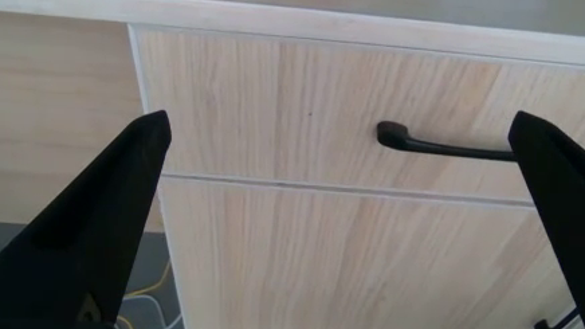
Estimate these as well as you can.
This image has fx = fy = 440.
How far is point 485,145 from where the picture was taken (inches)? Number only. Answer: 11.4
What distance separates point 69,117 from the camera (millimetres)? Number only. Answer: 956
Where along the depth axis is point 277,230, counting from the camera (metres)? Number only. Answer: 0.372
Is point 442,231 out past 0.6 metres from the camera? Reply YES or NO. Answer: NO
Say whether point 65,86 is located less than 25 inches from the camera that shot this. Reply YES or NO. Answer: NO
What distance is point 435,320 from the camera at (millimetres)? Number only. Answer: 480
